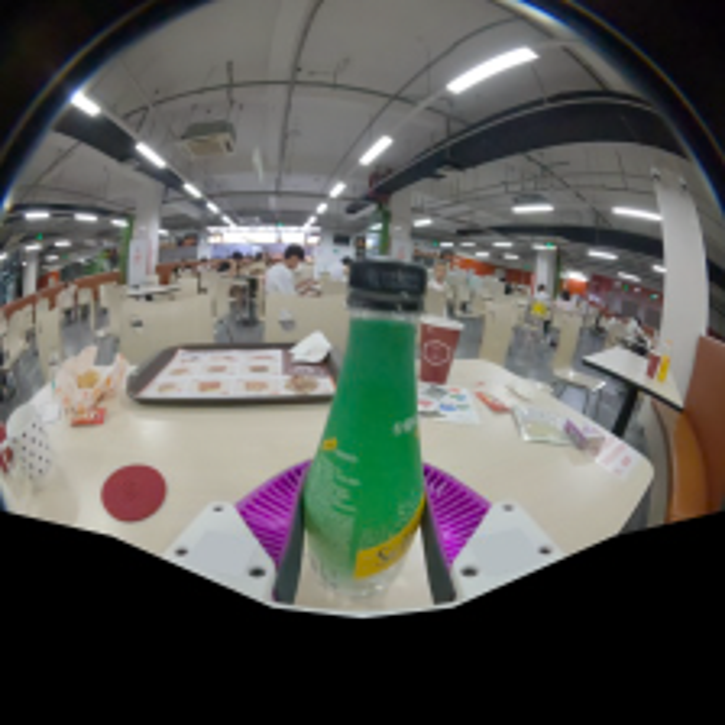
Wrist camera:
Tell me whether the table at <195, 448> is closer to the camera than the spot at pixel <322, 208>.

yes

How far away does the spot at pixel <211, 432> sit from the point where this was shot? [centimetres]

It's roughly 32.5 cm from the lens.

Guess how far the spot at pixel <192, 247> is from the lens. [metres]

5.906 m from the camera.

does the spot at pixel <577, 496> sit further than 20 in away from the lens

no

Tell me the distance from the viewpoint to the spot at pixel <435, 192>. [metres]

Maybe 5.567 m.

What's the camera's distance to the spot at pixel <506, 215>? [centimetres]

Looks like 575.0 cm.

